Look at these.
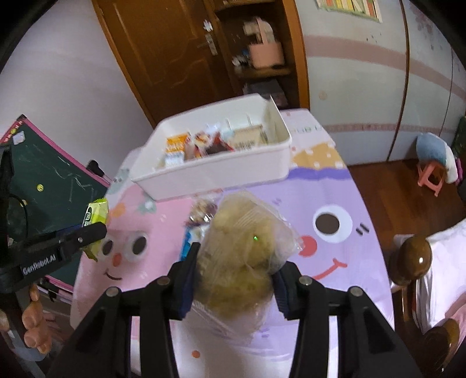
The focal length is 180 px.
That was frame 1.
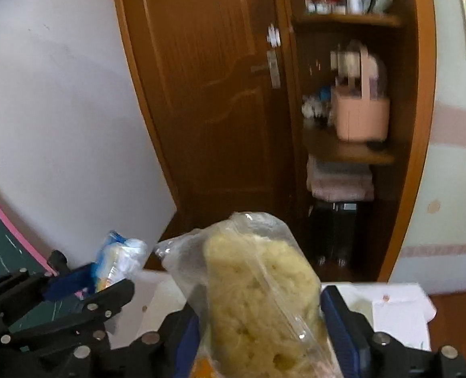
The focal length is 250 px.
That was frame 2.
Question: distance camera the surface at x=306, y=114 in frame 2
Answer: 100.9 cm

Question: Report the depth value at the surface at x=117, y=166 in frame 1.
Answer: 108.2 cm

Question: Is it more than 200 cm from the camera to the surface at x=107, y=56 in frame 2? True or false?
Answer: false

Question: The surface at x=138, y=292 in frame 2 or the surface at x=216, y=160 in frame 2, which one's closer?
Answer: the surface at x=138, y=292 in frame 2

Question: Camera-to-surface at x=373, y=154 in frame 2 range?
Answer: 65.1 cm

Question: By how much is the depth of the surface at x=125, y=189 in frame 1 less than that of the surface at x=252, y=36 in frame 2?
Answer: 58.5 cm

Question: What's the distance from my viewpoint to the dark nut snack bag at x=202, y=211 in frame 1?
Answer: 28.7 cm

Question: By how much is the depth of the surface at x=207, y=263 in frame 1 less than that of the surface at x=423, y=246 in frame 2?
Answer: 60.1 cm

